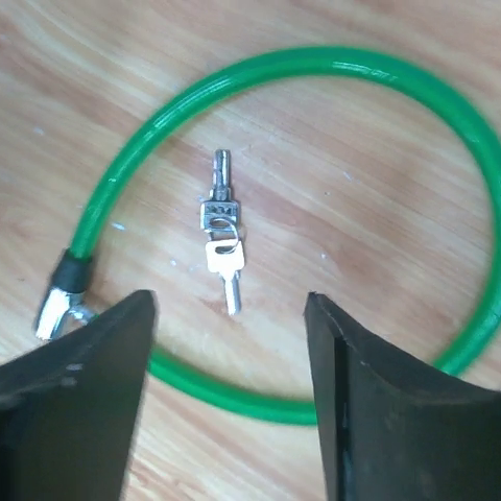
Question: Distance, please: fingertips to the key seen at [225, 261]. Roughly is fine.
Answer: 3 inches.

